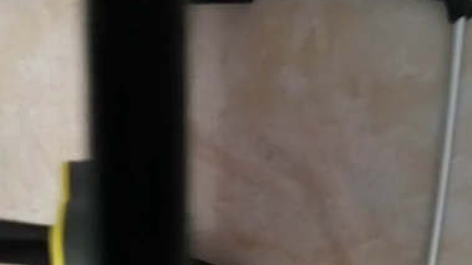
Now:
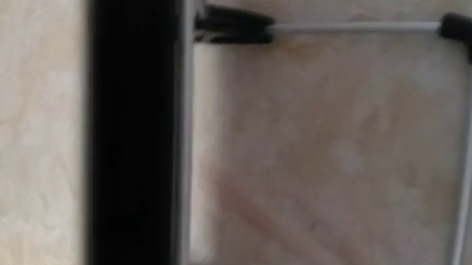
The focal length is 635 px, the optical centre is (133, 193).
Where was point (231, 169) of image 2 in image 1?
[190, 117]
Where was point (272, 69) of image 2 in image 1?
[214, 15]
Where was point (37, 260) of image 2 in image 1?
hidden
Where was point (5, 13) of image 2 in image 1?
out of view
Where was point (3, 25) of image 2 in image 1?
out of view
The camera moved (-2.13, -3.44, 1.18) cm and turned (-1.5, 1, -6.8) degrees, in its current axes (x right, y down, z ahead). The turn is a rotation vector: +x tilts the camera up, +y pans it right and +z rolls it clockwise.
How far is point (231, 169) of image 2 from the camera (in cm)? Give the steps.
Match in image 1: (190, 117)
Lens distortion: small
Without the rotation = (190, 117) rotated by (1.5, -1, 6.8) degrees = (189, 107)
Disparity in y = 107 - 169 = -62 px
Pixels from centre = 107 - 193 = -86 px
Depth = (focal length × move down - pixels from centre × move ahead) / disparity = (635 × (-3.44) - (-86) × 1.18) / (-62) = (-2184.4 - (-101.48)) / (-62) = -2082.92 / (-62) = 33.6 cm
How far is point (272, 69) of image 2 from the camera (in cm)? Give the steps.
Match in image 1: (214, 15)
Lens distortion: too large to triangulate
Depth ≈ 31.2 cm
